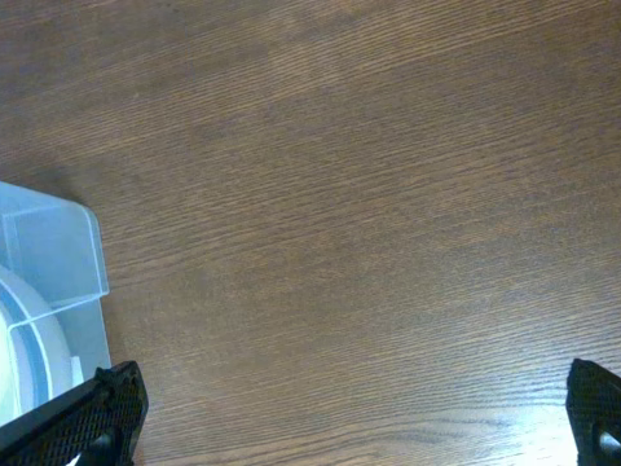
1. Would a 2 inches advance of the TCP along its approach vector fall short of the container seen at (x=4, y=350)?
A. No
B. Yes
B
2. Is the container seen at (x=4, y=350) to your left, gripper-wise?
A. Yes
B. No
A
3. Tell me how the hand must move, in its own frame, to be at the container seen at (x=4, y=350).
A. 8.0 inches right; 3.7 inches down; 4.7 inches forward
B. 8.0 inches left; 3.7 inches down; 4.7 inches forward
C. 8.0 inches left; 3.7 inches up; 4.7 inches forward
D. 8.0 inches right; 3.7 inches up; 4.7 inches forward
B
